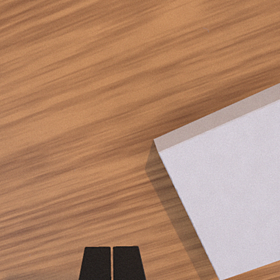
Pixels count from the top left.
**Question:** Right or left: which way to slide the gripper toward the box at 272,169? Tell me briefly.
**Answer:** With respect to the fingers, the box at 272,169 is located on the right.

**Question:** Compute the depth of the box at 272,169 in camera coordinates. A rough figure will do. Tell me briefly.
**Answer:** From the lens, the box at 272,169 is about 8 inches away.

